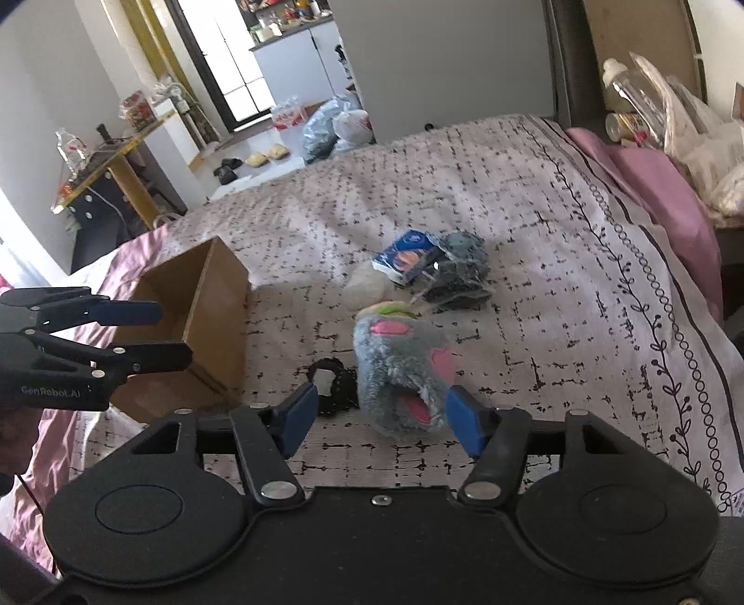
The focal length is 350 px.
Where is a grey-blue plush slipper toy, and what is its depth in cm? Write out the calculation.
Location: (404, 358)
Edge pixels: (358, 371), (453, 363)
Span in pixels = √((453 - 358)² + (371 - 363)²) = 95 px
Real span ≈ 7.1 cm
Distance from the camera = focal length × real span / span in pixels = 350 × 7.1 / 95 = 26.2 cm
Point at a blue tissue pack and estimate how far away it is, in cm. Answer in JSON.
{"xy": [401, 261], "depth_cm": 38.7}
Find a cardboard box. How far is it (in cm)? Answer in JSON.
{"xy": [202, 288], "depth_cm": 33.5}
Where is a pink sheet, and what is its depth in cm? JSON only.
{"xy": [649, 179], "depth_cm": 38.2}
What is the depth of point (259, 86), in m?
2.605
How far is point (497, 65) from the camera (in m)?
1.223
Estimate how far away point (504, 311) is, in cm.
33.3
